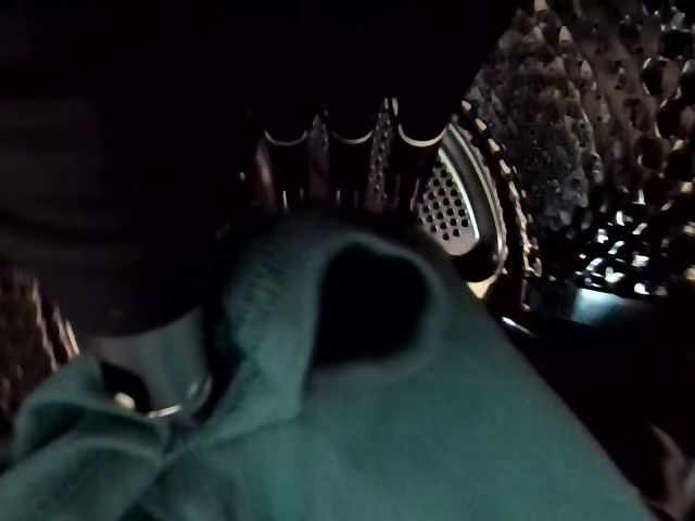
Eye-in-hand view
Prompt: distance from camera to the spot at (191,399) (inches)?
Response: The picture puts the spot at (191,399) at a depth of 3.6 in.

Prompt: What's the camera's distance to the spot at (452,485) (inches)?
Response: The spot at (452,485) appears at a camera distance of 3.1 in.

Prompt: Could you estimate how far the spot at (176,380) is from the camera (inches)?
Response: From the lens, the spot at (176,380) is about 3.5 in away.

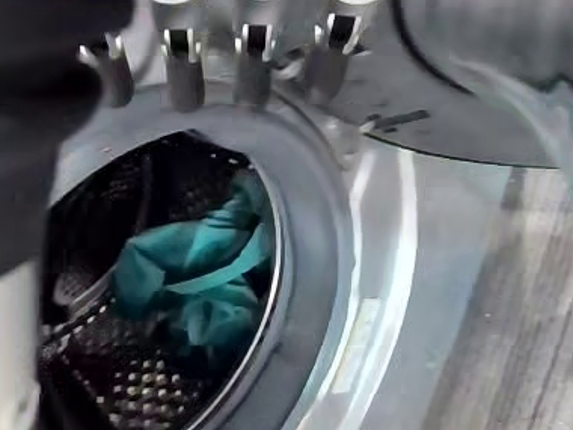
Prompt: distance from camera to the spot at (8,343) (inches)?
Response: The picture puts the spot at (8,343) at a depth of 3.0 in.

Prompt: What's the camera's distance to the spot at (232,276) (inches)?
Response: The spot at (232,276) appears at a camera distance of 22.3 in.

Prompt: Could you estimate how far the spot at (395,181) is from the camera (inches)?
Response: From the lens, the spot at (395,181) is about 17.6 in away.

